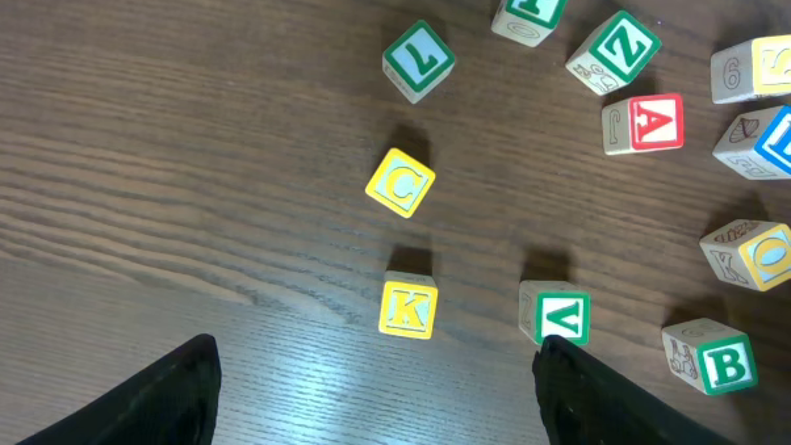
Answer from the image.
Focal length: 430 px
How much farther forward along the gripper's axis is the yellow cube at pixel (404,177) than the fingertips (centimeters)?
14.8 centimeters
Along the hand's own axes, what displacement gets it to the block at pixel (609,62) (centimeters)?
12.9 centimeters to the right / 4.2 centimeters up / 17.2 centimeters forward
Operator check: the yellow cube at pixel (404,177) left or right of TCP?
right
